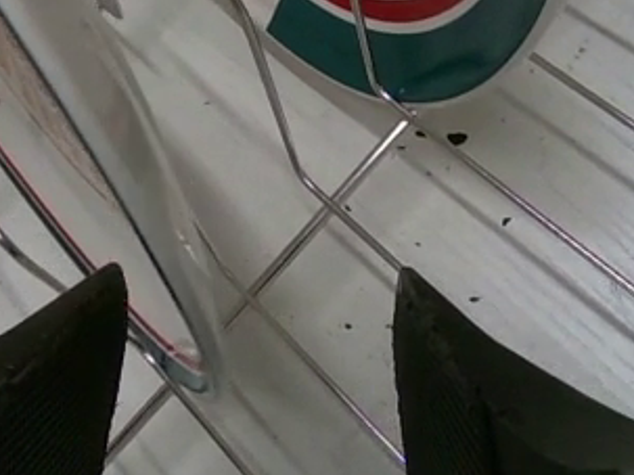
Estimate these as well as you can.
[INFO] the spot at pixel (210, 448) or the spot at pixel (632, 126) farther away: The spot at pixel (210, 448)
[INFO] the spot at pixel (264, 93) or the spot at pixel (568, 153) farther away: The spot at pixel (264, 93)
[INFO] the spot at pixel (381, 262) or the spot at pixel (421, 358) farther away: The spot at pixel (381, 262)
